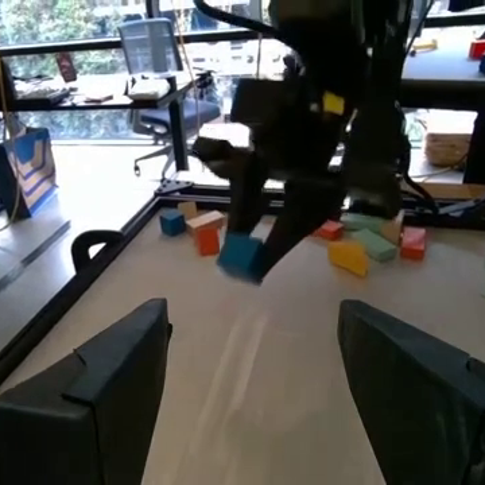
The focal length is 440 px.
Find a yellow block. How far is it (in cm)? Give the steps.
Position in the image: (346, 251)
Opposite edges: (329, 245), (368, 263)
Apparent size = √((368 - 329)² + (263 - 245)²) = 43 px
Physical size ≈ 5.7 cm
Depth = focal length × physical size / apparent size = 440 × 5.7 / 43 = 58.3 cm
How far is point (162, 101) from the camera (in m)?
2.04
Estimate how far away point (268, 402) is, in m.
0.41
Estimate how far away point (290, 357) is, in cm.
46.2
